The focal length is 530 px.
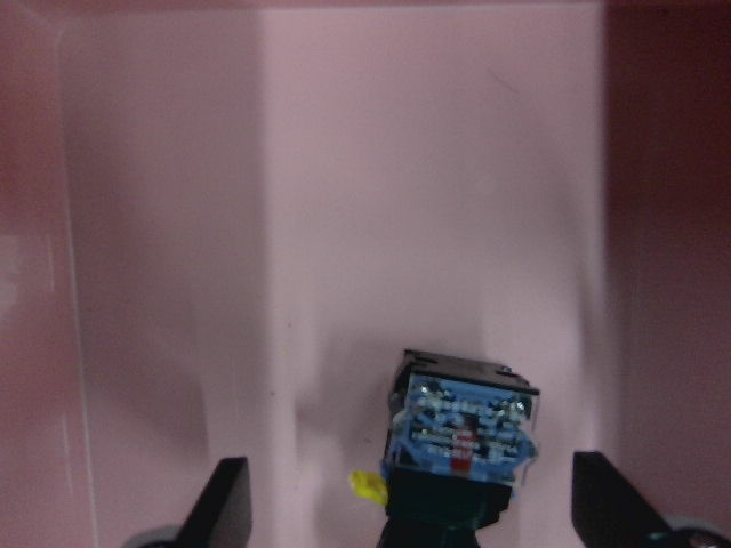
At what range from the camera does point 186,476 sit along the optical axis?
162 mm

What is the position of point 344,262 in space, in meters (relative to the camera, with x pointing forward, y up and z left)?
(0.154, 0.004, 0.007)

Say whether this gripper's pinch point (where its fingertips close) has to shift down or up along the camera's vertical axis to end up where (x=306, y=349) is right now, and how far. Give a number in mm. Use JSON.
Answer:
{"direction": "up", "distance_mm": 36}

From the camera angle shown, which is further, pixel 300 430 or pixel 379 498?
pixel 300 430

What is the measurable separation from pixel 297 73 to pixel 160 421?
0.110 metres

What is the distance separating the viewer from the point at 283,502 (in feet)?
0.532

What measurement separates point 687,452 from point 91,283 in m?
0.183

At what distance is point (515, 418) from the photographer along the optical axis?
0.372ft

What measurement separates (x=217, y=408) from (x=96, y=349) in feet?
0.130

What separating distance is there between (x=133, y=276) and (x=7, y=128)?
55 millimetres

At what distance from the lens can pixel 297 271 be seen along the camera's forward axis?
0.506 feet

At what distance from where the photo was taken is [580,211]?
151 mm

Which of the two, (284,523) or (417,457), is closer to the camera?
(417,457)

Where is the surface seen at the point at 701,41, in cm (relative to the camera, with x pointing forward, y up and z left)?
(14.5, 6.5, -9.2)

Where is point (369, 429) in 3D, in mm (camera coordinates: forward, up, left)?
(159, -46, -1)

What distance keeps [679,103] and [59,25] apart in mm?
174

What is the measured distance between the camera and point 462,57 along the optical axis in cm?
14.7

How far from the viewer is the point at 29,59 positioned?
148 millimetres

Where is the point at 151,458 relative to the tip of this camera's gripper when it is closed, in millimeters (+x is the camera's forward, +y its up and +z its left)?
(1, 2, 78)

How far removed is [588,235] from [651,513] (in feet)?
0.241

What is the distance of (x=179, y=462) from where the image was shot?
16.1 centimetres

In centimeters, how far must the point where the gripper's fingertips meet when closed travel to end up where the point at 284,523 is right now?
4.2

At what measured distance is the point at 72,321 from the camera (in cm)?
15.7

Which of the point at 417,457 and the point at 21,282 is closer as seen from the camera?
the point at 417,457

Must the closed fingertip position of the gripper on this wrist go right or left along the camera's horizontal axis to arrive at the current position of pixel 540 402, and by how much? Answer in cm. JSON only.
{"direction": "right", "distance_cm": 3.9}
